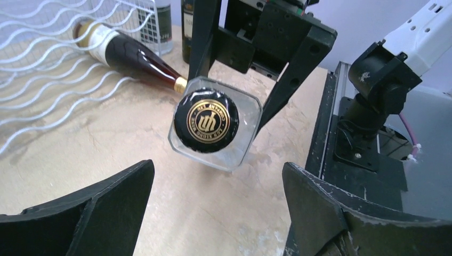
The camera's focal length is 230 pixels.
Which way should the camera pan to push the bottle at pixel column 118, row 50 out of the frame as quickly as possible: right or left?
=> Right
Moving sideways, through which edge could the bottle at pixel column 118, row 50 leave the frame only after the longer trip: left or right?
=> Right
